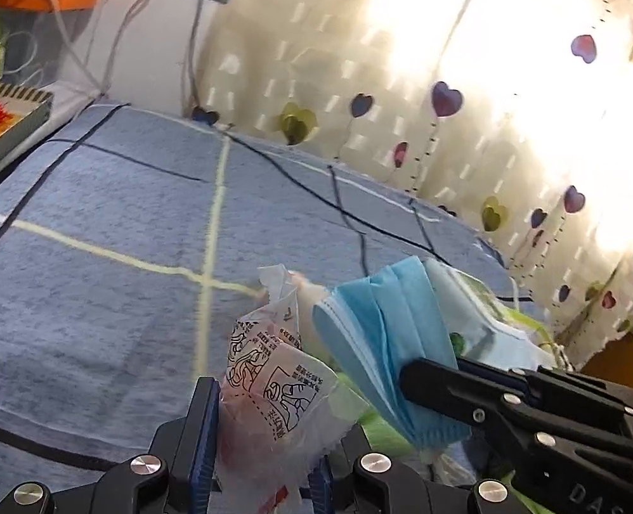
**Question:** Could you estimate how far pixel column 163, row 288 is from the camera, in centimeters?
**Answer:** 25.9

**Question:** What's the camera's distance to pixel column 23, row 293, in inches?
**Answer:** 7.4

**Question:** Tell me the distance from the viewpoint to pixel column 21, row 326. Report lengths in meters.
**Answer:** 0.172

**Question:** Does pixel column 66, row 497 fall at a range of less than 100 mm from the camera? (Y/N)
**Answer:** Y

